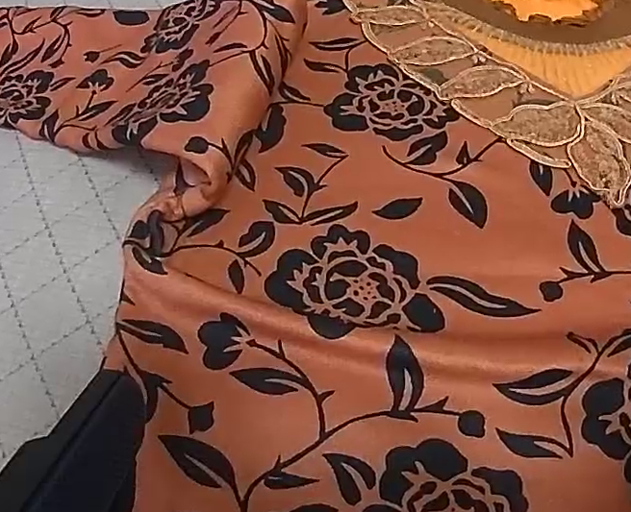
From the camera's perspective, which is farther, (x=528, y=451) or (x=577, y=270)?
(x=577, y=270)

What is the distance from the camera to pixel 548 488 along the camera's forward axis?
227 millimetres

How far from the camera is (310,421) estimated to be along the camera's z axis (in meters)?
0.258

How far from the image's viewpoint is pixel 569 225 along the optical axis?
0.302 meters

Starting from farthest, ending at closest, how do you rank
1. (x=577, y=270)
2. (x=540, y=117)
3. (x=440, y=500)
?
1. (x=540, y=117)
2. (x=577, y=270)
3. (x=440, y=500)

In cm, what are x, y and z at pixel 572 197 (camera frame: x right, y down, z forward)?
(14.5, -3.2, 31.1)

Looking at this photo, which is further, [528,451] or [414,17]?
[414,17]

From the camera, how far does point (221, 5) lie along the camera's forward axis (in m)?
0.398

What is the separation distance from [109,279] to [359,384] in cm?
14.8

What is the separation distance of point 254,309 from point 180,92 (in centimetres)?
14.6

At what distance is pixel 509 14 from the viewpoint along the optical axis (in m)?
0.396

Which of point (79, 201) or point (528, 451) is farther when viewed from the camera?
point (79, 201)

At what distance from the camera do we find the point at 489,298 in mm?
282

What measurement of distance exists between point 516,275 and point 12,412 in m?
0.273

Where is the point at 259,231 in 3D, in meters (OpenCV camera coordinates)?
(-0.030, -0.013, 0.318)

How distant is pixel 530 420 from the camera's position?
24.4 centimetres

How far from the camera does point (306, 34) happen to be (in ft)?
1.330

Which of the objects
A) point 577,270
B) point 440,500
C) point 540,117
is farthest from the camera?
point 540,117

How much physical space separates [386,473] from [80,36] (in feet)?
1.314

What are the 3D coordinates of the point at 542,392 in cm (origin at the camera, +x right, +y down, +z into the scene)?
(10.1, 6.4, 25.0)

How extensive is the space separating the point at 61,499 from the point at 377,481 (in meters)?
0.181

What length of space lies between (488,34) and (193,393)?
1.013ft

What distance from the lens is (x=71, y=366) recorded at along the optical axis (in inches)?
11.25
